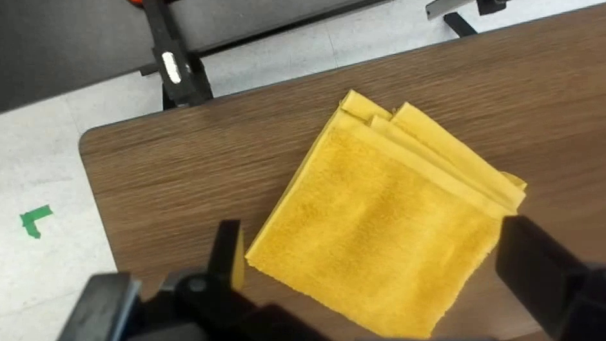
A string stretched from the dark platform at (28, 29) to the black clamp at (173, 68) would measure one hundred seventeen millimetres.
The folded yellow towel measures one hundred eighty-seven millimetres across.
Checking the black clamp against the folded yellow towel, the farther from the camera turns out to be the folded yellow towel.
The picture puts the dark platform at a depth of three hundred twenty-five millimetres.
